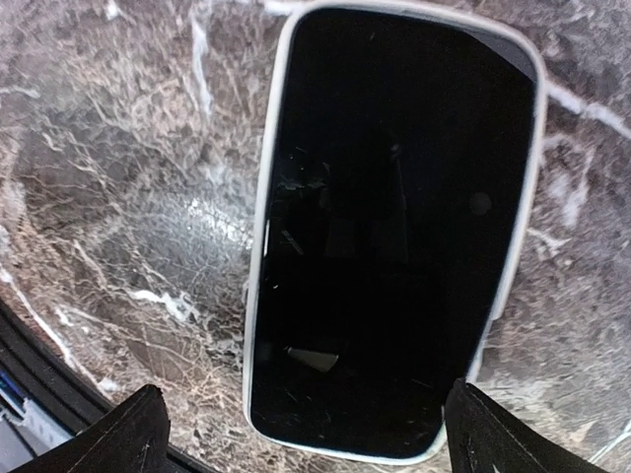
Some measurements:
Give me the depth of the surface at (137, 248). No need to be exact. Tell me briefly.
The camera is separated from the surface at (137, 248) by 12 cm.
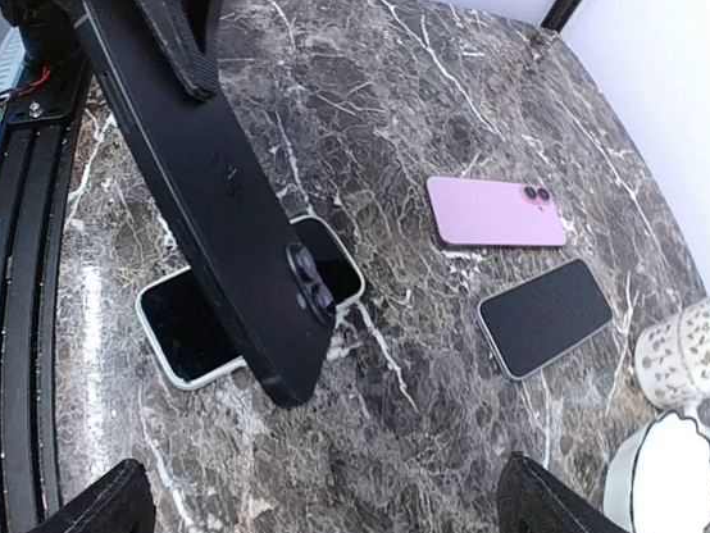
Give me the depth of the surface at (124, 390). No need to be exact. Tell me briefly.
The camera is separated from the surface at (124, 390) by 24 cm.
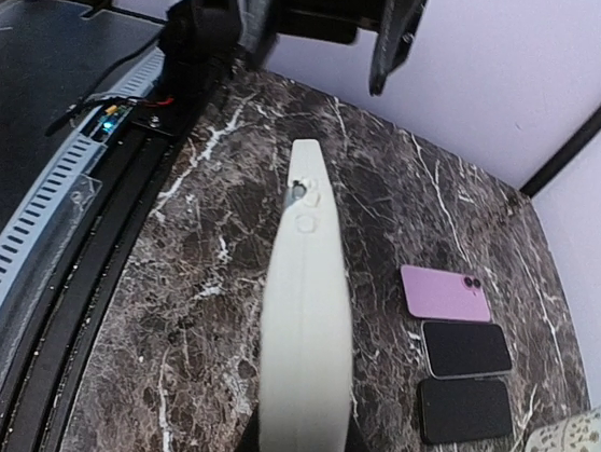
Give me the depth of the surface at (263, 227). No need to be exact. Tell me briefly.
The camera is separated from the surface at (263, 227) by 39 cm.
